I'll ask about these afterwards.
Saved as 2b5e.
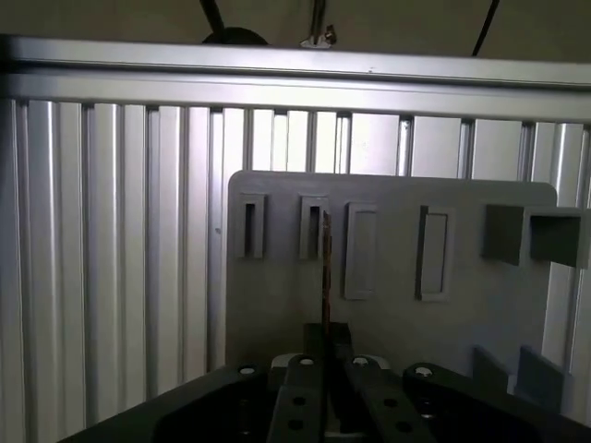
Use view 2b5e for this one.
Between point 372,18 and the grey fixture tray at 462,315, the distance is 101.3 cm.
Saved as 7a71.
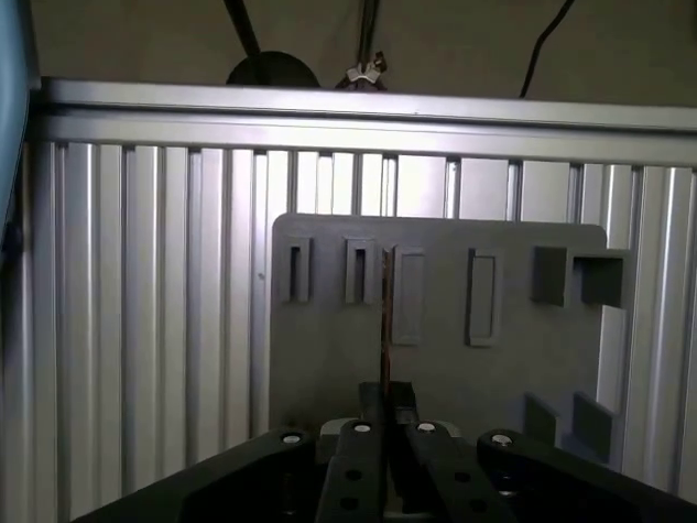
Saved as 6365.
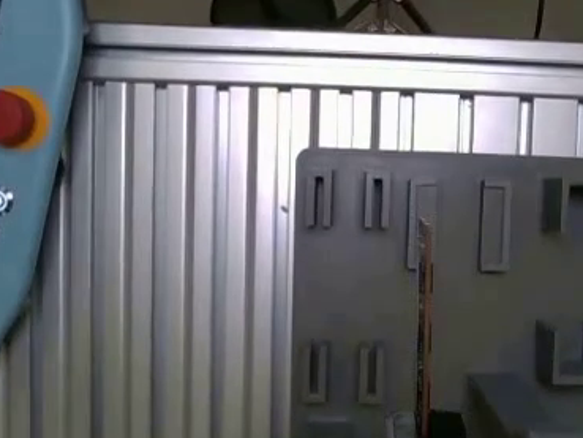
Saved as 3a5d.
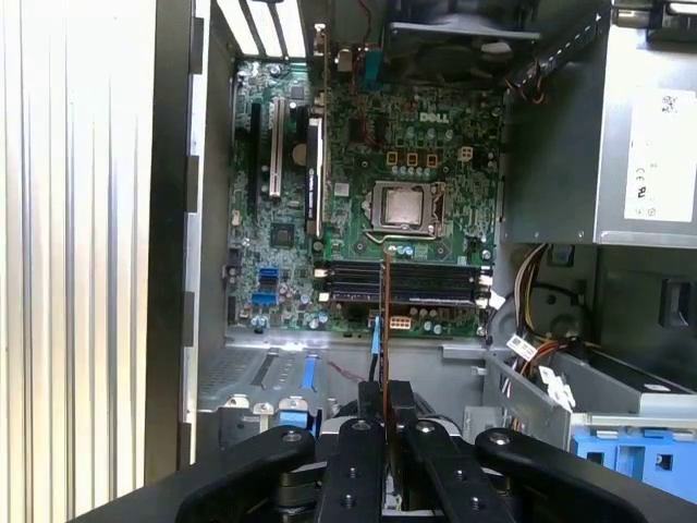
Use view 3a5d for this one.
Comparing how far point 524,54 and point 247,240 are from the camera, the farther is point 247,240.
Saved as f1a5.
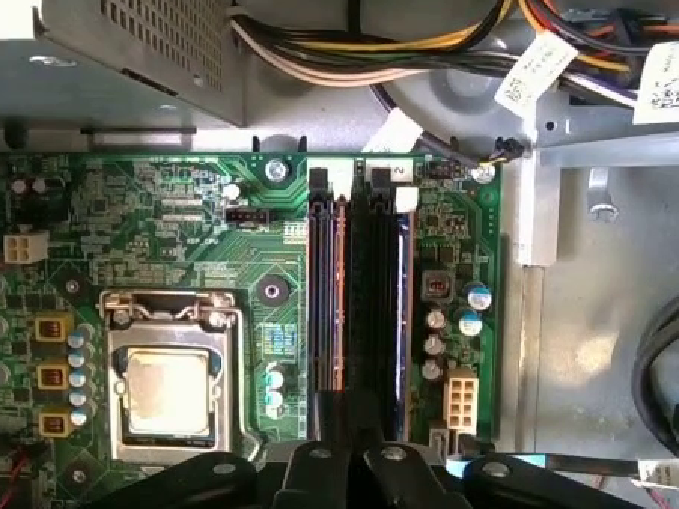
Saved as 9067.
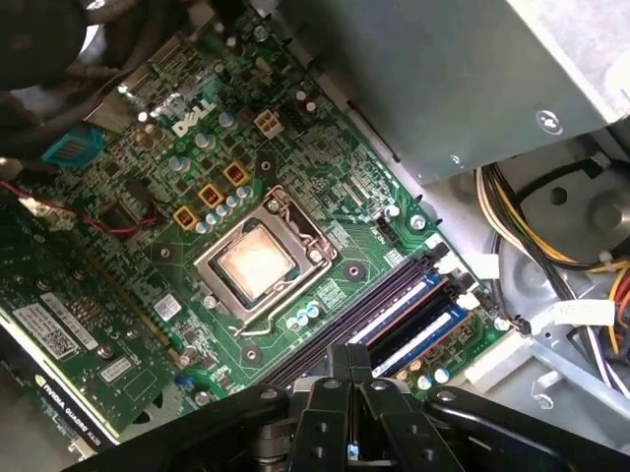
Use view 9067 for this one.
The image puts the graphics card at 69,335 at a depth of 16.4 cm.
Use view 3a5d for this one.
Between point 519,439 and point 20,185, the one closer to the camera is point 519,439.
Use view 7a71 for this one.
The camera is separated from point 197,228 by 26.8 cm.
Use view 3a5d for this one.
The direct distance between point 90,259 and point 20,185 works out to 9.3 cm.
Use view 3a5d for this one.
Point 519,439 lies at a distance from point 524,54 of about 25.3 cm.
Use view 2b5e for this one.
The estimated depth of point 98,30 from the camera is 103.5 cm.
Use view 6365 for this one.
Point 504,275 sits 39.3 cm from the camera.
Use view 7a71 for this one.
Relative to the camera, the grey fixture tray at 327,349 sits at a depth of 26.5 cm.
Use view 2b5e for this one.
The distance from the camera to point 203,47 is 22.1 cm.
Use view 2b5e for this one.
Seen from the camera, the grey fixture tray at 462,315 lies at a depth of 23.4 cm.
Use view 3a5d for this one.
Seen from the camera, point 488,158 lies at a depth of 39.4 cm.
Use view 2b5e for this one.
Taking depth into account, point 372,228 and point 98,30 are 116.4 cm apart.
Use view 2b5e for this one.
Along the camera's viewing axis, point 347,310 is 23.1 cm out.
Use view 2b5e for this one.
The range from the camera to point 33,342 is 23.6 cm.
